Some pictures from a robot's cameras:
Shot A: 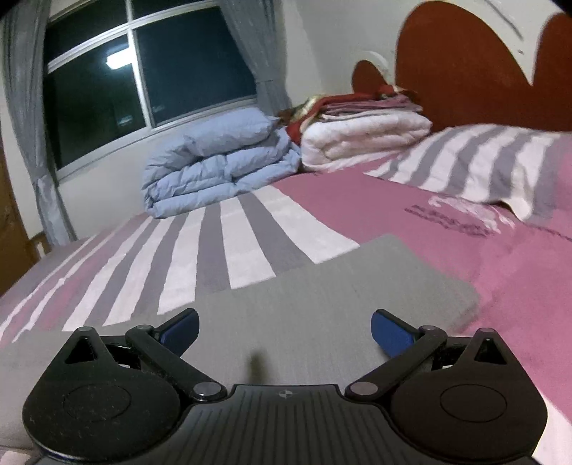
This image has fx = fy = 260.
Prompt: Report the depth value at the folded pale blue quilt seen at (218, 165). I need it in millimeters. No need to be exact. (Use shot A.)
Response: about 814 mm

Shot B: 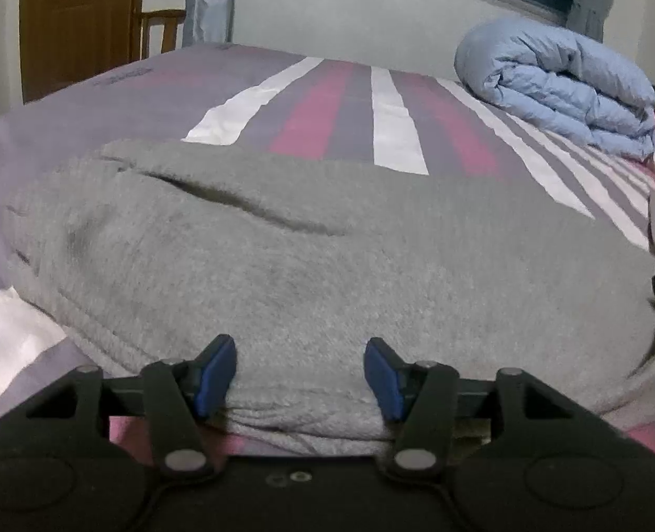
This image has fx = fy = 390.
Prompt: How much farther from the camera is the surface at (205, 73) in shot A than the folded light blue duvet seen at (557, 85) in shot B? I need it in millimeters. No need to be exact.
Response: 757 mm

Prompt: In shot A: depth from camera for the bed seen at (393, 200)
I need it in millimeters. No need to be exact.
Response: about 467 mm

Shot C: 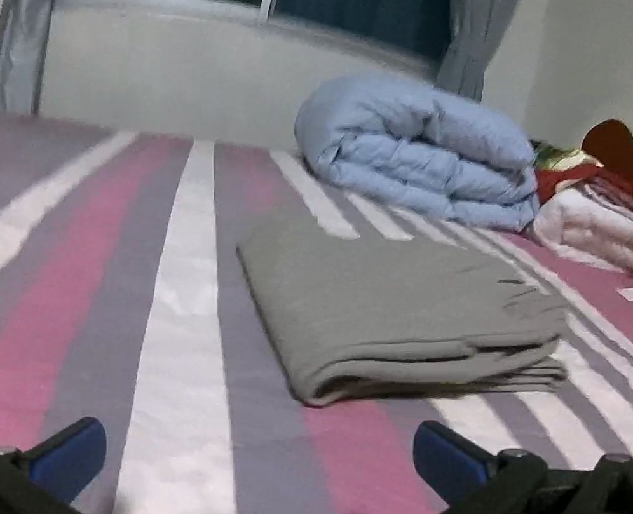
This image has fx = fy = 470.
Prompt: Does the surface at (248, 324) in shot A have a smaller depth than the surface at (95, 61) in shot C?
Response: yes

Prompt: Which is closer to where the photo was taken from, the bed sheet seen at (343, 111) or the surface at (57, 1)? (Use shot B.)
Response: the bed sheet seen at (343, 111)

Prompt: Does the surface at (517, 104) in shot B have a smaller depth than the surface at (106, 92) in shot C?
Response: yes

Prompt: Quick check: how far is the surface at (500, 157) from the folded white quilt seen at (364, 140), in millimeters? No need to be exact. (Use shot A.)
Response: about 532 mm

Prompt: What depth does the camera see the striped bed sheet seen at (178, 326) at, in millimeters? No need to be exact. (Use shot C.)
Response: about 325 mm

